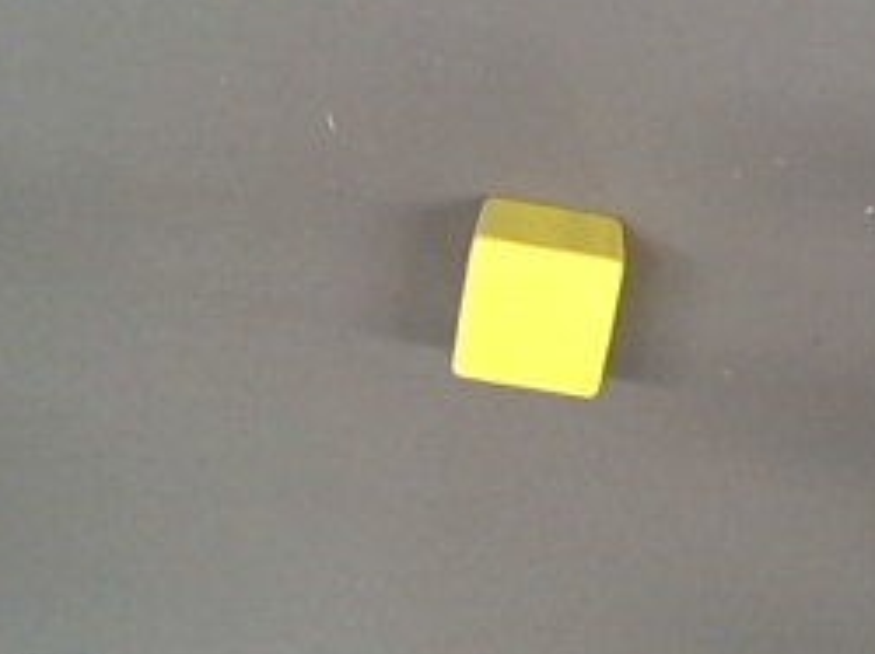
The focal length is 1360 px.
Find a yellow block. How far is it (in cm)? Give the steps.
Pixel: (540, 285)
Opposite edges: (524, 384), (555, 209)
Apparent size = sqrt((555 - 524)**2 + (384 - 209)**2) = 178 px
Real size ~ 6.2 cm
Depth = focal length * real size / apparent size = 1360 * 6.2 / 178 = 47.4 cm
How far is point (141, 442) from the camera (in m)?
0.517
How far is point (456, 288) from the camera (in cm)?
49.6
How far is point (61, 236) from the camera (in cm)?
49.4
